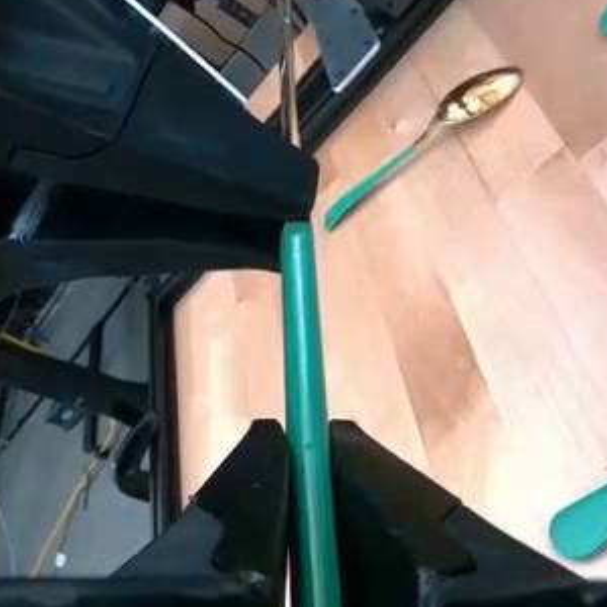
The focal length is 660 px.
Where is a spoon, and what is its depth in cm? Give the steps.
Pixel: (486, 92)
Edges: (332, 204), (517, 66)
Size in pixels = sqrt((517 - 332)^2 + (204 - 66)^2) = 231 px
Actual size ≈ 15.4 cm
Depth = focal length * actual size / size in pixels = 660 * 15.4 / 231 = 44.0 cm
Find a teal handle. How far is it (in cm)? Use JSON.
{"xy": [593, 521], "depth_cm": 27.2}
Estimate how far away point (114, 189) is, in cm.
11.9
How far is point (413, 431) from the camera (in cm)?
37.4
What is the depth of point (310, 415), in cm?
9.4
